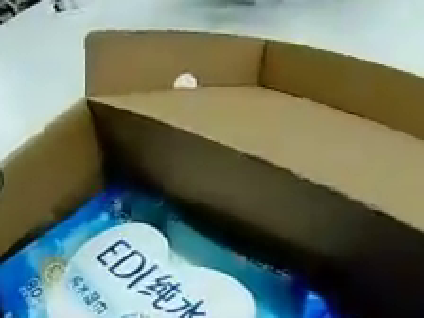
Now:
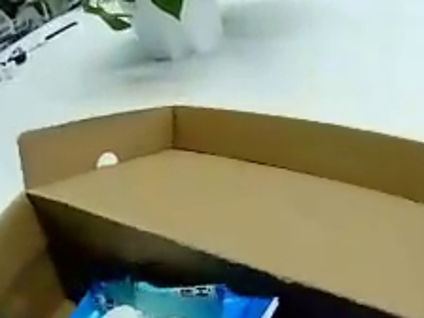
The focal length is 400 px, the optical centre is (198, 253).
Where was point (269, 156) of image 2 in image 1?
[371, 108]
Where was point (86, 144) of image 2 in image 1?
[164, 59]
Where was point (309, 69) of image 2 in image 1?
[405, 34]
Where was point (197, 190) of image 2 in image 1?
[297, 124]
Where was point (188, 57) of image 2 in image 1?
[273, 4]
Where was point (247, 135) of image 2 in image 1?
[347, 81]
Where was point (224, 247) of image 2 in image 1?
[350, 186]
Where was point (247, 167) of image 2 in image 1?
[345, 115]
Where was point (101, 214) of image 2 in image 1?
[182, 128]
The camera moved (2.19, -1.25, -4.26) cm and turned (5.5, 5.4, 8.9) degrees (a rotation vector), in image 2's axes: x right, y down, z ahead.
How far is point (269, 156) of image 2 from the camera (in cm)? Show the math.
In image 1: (371, 108)
Lens distortion: too large to triangulate
Depth ≈ 29.0 cm
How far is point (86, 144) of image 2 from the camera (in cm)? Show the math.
In image 1: (164, 59)
Lens distortion: too large to triangulate
Depth ≈ 27.6 cm
